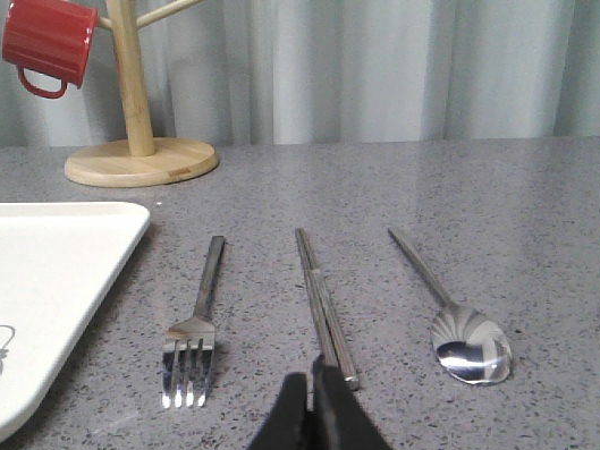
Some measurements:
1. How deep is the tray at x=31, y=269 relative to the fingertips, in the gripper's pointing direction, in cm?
Approx. 23.9 centimetres.
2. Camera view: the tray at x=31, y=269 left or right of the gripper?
Left.
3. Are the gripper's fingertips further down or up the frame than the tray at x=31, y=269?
Down.
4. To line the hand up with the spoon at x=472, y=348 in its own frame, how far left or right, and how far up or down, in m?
Right 0.076 metres and down 0.062 metres.
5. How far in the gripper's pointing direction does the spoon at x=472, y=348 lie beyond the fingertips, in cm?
Approx. 13.6 centimetres.
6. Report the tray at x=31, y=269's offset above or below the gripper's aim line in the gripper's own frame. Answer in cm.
Down 6.3 centimetres.
